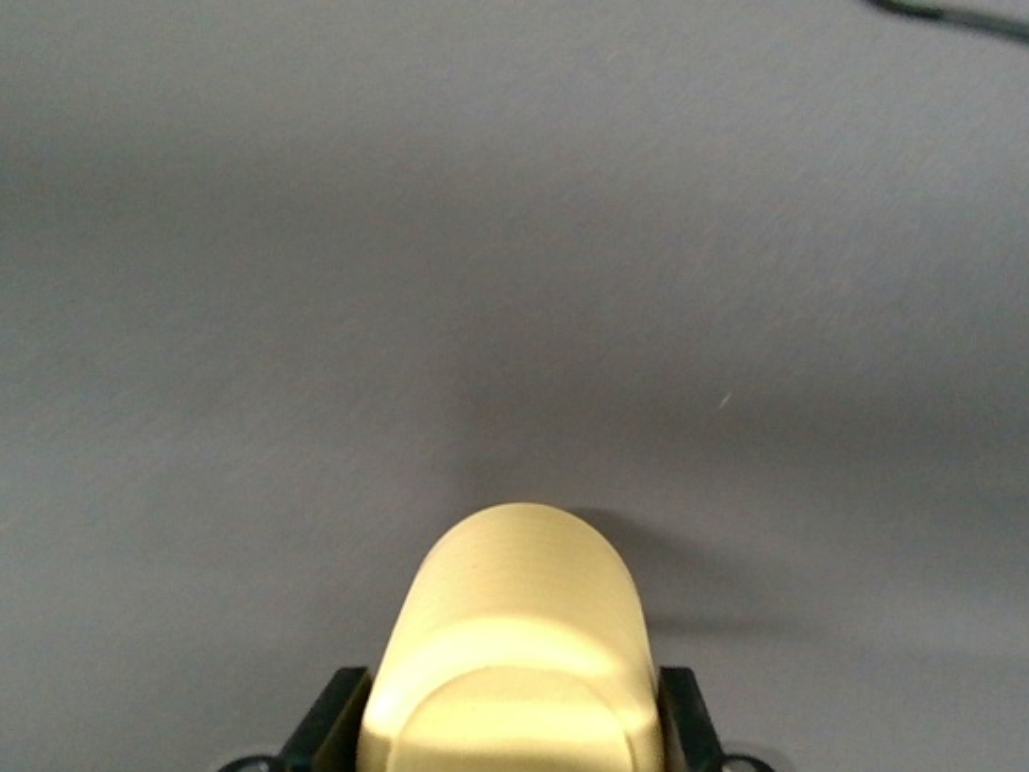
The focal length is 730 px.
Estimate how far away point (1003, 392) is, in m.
0.235
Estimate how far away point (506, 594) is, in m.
0.137
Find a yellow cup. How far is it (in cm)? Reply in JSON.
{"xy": [510, 744], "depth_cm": 12.5}
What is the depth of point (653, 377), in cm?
23.6
